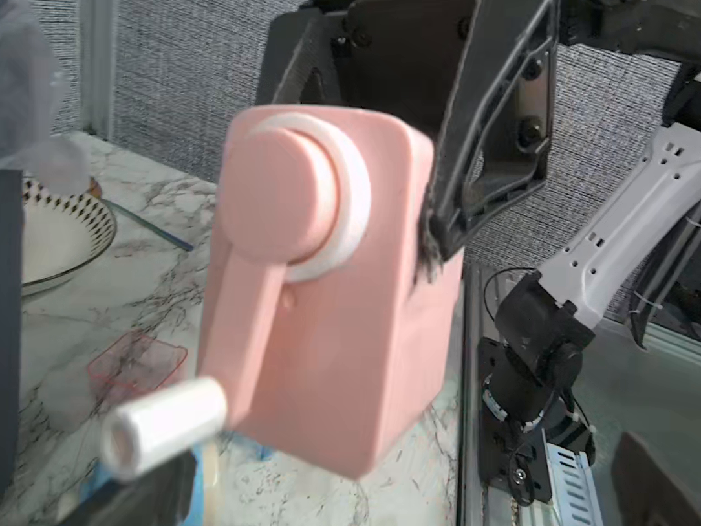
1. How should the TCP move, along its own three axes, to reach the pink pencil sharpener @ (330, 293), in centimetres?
For the tool tip to get to the pink pencil sharpener @ (330, 293), move it 1.4 cm to the left, 3.0 cm up and 1.3 cm forward.
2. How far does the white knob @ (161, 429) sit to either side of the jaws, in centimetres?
To be in line with the white knob @ (161, 429), the fingertips should slide 3.9 cm to the left.
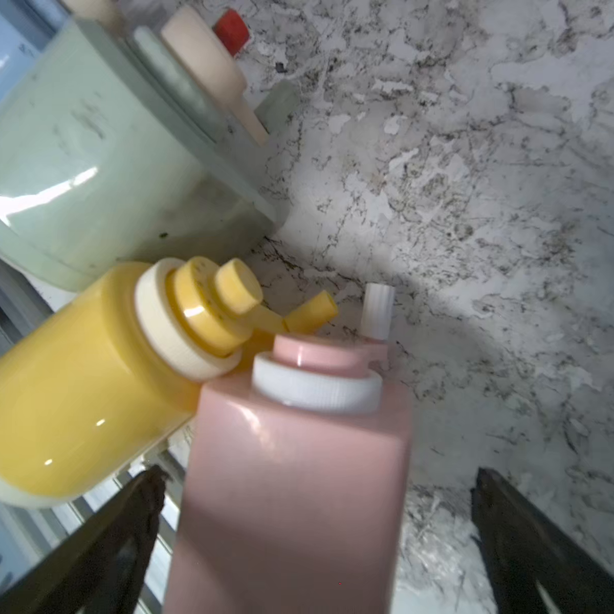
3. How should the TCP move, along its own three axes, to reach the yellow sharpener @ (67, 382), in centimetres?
For the tool tip to get to the yellow sharpener @ (67, 382), move it 6.1 cm to the left, 3.4 cm up and 0.2 cm forward.
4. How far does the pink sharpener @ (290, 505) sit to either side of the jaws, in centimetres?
To be in line with the pink sharpener @ (290, 505), the fingertips should slide 0.7 cm to the left.
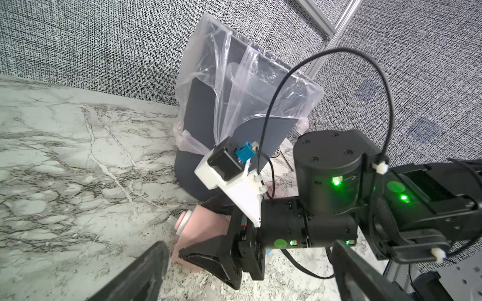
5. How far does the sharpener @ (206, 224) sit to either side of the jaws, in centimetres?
To be in line with the sharpener @ (206, 224), the fingertips should slide 5.6 cm to the left.
